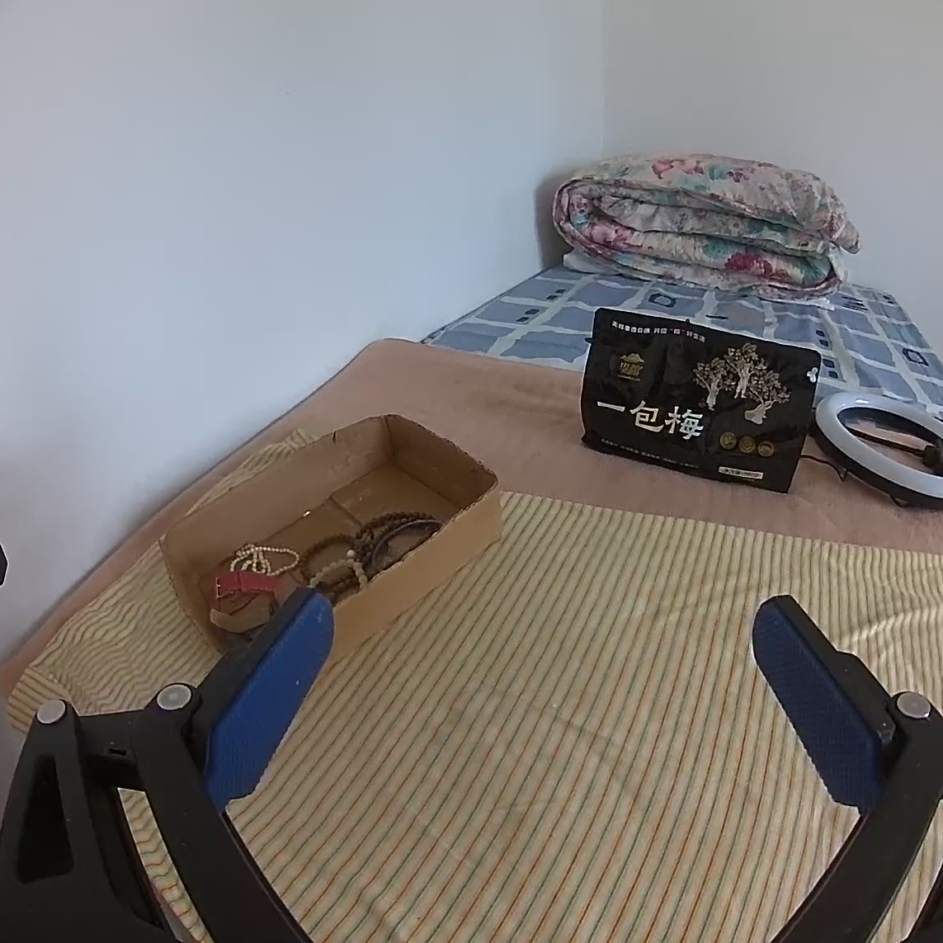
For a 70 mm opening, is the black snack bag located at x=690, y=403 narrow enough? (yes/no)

No

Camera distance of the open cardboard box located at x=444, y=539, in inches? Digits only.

14.4

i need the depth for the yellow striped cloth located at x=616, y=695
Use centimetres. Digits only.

30.8

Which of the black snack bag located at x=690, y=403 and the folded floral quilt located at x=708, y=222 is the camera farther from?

folded floral quilt

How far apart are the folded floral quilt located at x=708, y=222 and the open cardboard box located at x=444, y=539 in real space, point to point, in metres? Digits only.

1.033

